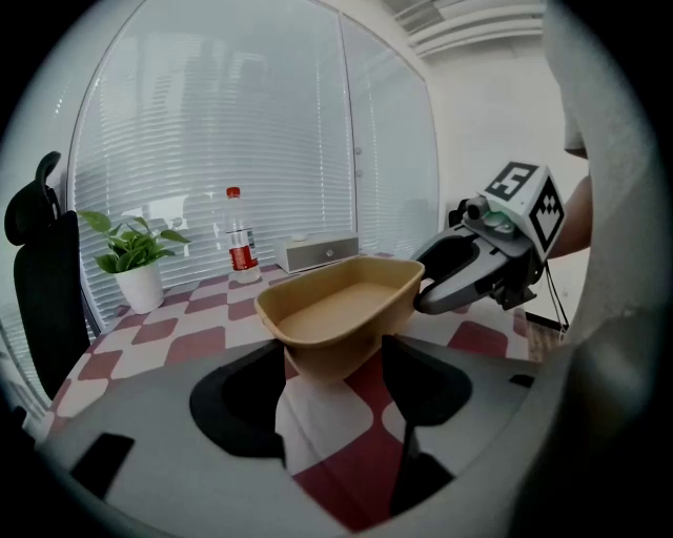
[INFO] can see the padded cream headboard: 0
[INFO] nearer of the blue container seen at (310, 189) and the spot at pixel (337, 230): Blue container not found
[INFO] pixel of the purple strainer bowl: No purple strainer bowl in this image
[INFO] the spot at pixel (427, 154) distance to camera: 105.3 centimetres
